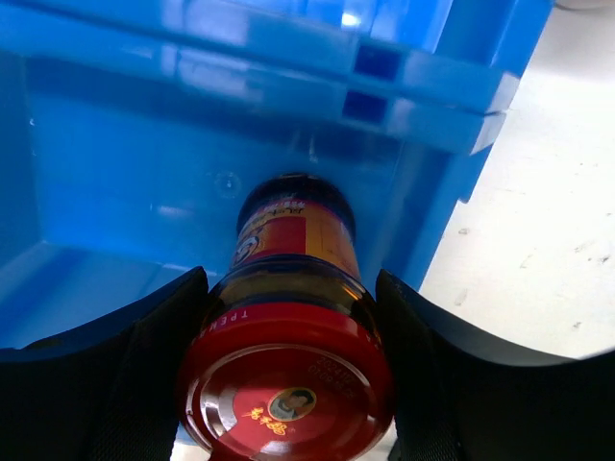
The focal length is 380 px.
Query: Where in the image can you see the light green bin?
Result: no light green bin in view
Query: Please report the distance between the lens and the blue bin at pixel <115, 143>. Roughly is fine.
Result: 0.21 meters
